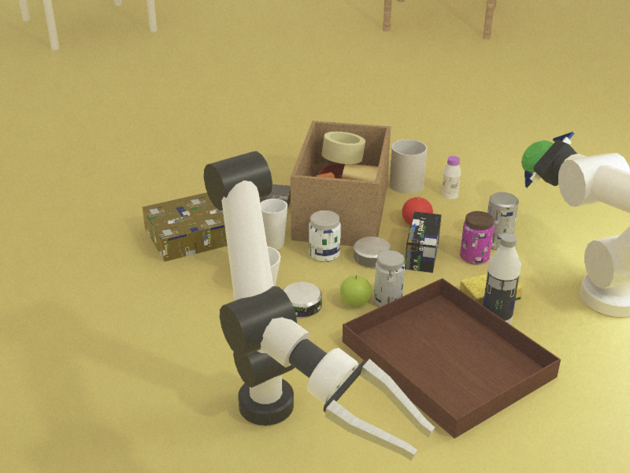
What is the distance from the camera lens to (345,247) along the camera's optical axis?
1.933 m

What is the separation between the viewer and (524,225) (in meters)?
2.020

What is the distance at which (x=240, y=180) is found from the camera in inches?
49.95

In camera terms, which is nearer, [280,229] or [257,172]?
[257,172]

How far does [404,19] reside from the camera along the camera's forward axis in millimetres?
3318

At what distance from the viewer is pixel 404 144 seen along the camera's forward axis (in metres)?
2.166

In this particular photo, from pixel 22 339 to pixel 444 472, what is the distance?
0.863 metres

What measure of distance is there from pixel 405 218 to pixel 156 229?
58.6 cm

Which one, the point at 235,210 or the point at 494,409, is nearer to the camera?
the point at 235,210

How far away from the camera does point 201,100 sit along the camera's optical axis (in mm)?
2641

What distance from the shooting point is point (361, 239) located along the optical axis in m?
1.900

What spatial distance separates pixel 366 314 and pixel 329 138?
54.6 cm

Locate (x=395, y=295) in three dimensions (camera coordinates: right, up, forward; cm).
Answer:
(16.7, -12.1, 172.0)

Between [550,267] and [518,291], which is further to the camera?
[550,267]

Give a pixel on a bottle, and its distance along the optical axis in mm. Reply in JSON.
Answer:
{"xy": [503, 279], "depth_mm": 1628}

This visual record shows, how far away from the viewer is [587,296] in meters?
1.738

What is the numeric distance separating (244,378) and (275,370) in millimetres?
61

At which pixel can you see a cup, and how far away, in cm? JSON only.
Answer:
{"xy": [274, 221], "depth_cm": 187.6}

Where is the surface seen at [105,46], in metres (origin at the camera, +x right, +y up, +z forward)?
(-0.769, 0.697, 3.053)
